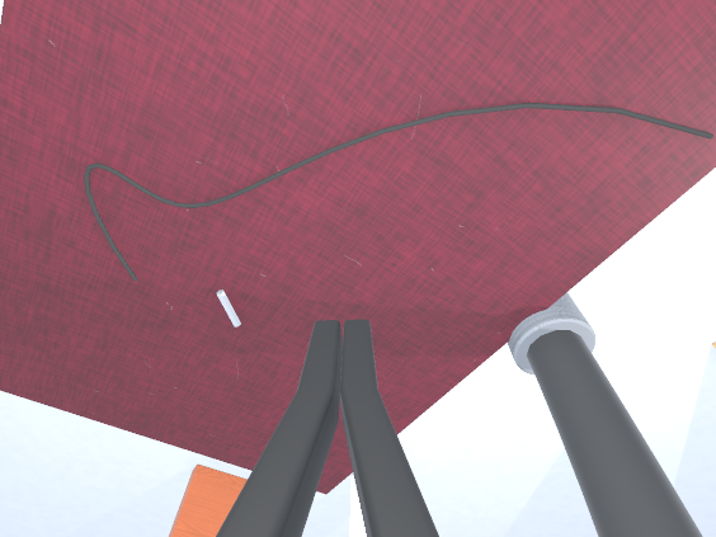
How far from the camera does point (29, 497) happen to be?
6.592 feet

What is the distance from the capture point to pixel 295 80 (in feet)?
1.02

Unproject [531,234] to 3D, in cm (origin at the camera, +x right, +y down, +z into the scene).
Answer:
(16.6, -3.3, 38.0)

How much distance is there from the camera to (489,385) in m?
1.52

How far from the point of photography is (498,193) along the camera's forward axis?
35.8cm

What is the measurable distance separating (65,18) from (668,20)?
426mm

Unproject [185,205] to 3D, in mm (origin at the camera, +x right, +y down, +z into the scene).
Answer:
(-153, -57, 366)

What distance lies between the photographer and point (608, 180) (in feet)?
1.15

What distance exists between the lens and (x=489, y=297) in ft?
1.39

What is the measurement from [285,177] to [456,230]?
0.16 meters

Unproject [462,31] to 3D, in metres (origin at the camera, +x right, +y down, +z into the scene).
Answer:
(0.076, -0.171, 0.290)

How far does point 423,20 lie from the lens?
0.942 ft

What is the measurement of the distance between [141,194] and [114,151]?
0.130ft

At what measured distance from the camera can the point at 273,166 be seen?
0.35 metres

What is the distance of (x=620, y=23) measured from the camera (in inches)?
11.19

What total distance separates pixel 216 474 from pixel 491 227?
6.307ft
